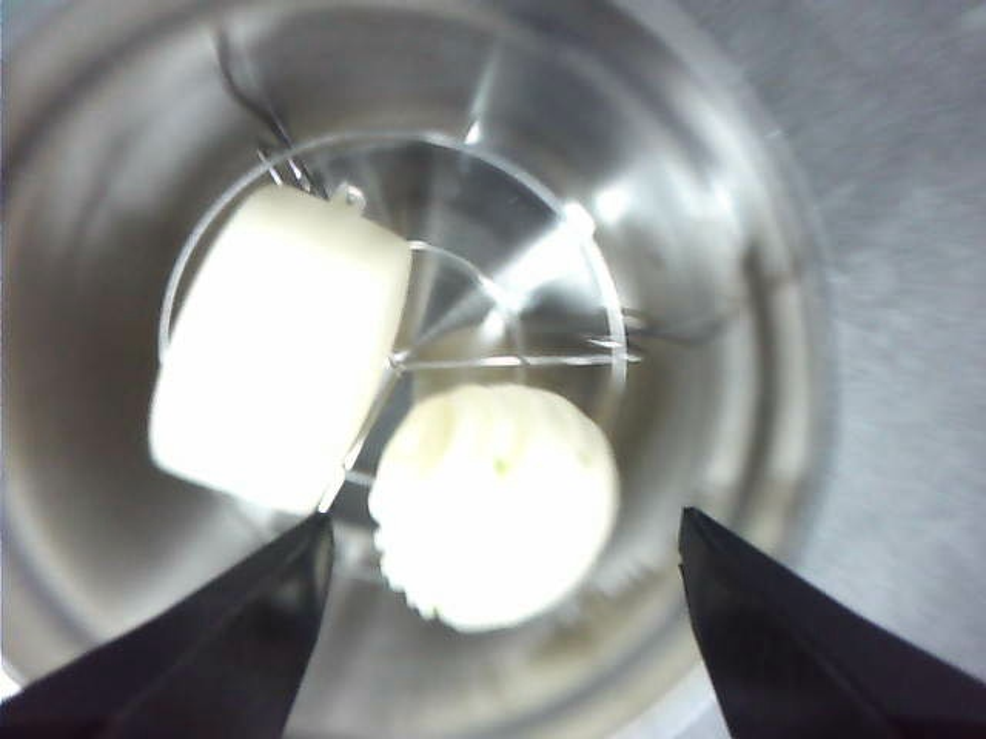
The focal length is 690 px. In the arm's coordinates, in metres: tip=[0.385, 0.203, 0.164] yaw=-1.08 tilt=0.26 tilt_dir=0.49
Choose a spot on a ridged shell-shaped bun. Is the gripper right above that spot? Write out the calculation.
Ridged shell-shaped bun: at (496, 505)
Going straight down, the gripper lands at: (509, 509)
Gap right in the picture ≈ -0.002 m
Gap up in the picture ≈ 0.001 m
Picture right, in the arm's axes = (cos(yaw), sin(yaw)) = (cos(-1.08), sin(-1.08)) = (0.471, -0.882)
Picture up, in the arm's axes = (-sin(yaw), cos(yaw)) = (0.882, 0.471)
Move = gap right * picture right + gap up * picture up = -0.002 * (0.471, -0.882) + 0.001 * (0.882, 0.471) = (0.000, 0.002) m
New position = tip + move = (0.385, 0.203) + (0.000, 0.002) = (0.385, 0.205) m
Distance to move = sqrt(0.000^2 + 0.002^2) = 0.002 m
Lined up (within 0.02 m)? 0.002 < 0.02, so yes
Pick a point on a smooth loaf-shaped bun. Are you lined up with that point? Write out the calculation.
Smooth loaf-shaped bun: at (278, 370)
Going straight down, the gripper lands at: (509, 509)
Gap right in the picture ≈ -0.044 m
Gap up in the picture ≈ 0.028 m
Picture right, in the arm's axes = (cos(yaw), sin(yaw)) = (cos(-1.08), sin(-1.08)) = (0.471, -0.882)
Picture up, in the arm's axes = (-sin(yaw), cos(yaw)) = (0.882, 0.471)
Move = gap right * picture right + gap up * picture up = -0.044 * (0.471, -0.882) + 0.028 * (0.882, 0.471) = (0.004, 0.052) m
New position = tip + move = (0.385, 0.203) + (0.004, 0.052) = (0.389, 0.255) m
Distance to move = sqrt(0.004^2 + 0.052^2) = 0.052 m
Lined up (within 0.02 m)? 0.052 >= 0.02, so no
